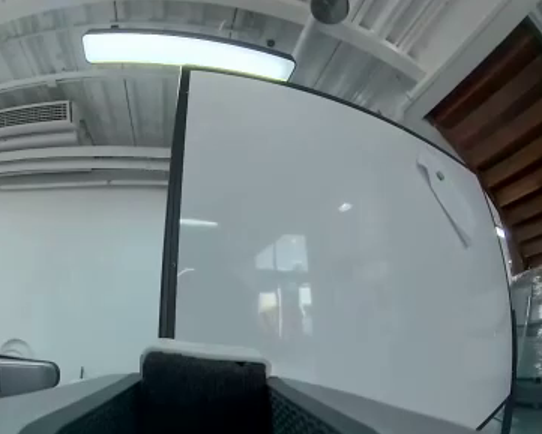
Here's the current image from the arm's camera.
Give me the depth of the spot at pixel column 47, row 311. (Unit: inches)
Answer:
50.9
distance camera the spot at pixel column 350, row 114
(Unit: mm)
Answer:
615
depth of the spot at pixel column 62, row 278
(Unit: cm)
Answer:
149.9
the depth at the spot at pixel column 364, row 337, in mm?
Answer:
345
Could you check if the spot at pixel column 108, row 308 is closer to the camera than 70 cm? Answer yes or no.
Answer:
No.
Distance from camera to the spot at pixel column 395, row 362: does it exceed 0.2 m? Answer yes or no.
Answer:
Yes.
